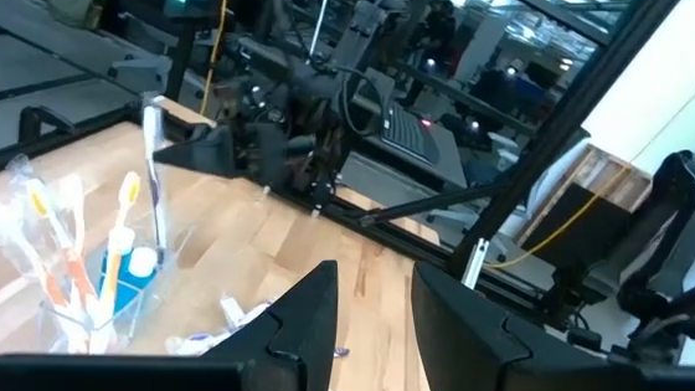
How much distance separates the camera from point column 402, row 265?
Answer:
80 cm, roughly.
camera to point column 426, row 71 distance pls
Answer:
Close to 362 cm.
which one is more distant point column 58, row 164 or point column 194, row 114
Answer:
Point column 194, row 114, it's more distant.
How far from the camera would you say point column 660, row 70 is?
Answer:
Point column 660, row 70 sits about 272 cm away.
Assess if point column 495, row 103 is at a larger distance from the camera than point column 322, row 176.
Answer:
Yes.
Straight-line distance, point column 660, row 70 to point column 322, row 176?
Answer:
I get 296 cm.
